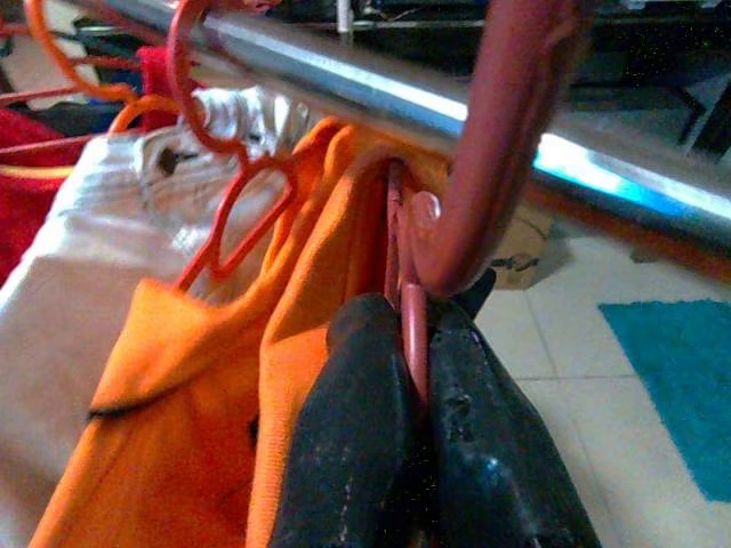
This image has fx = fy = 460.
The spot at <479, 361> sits 6.7cm from the camera.
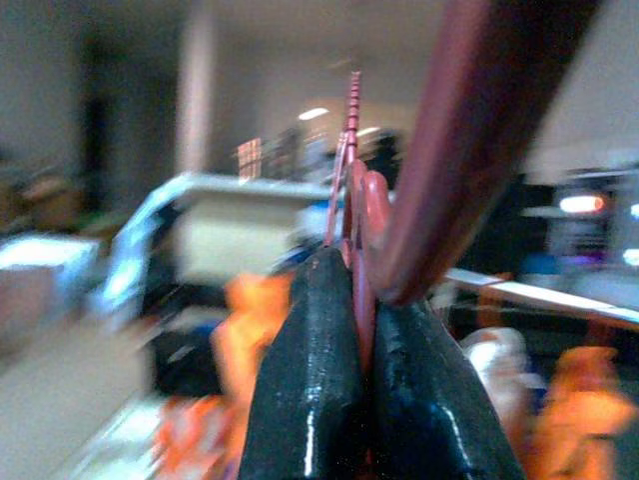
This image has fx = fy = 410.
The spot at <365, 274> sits 7.0cm from the camera.
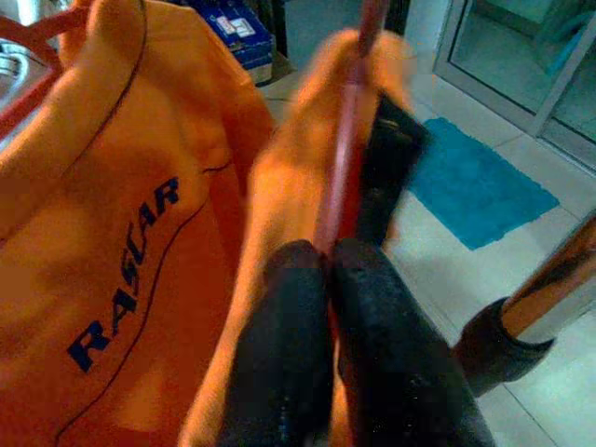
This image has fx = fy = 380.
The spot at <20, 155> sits 15.1cm from the camera.
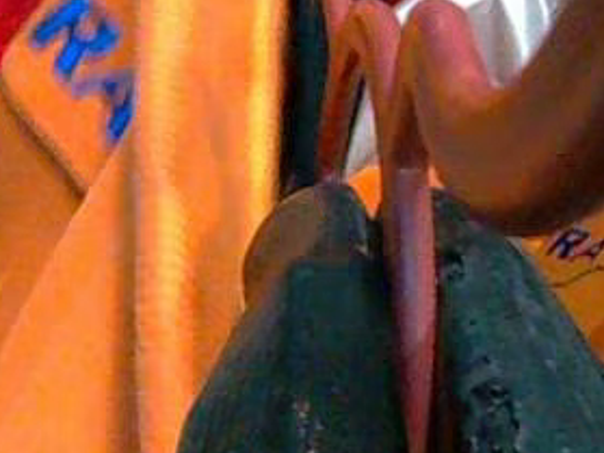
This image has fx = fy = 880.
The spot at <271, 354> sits 6.5cm from the camera.
